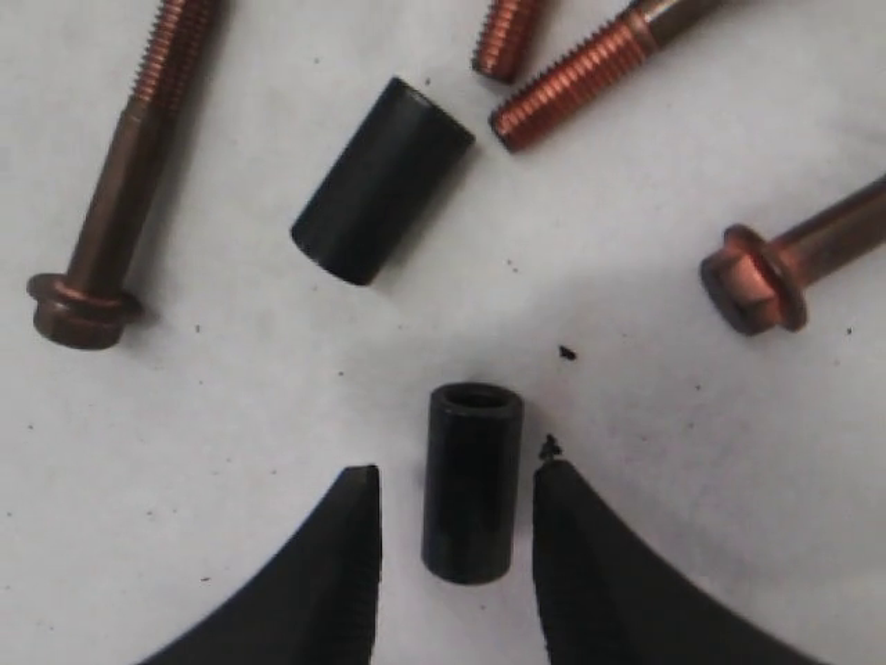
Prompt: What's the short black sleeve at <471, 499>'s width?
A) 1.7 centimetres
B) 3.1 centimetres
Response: A) 1.7 centimetres

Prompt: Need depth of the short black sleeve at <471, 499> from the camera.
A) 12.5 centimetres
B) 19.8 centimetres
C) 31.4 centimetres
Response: A) 12.5 centimetres

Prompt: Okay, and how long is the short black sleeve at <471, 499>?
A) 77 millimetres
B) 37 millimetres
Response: B) 37 millimetres

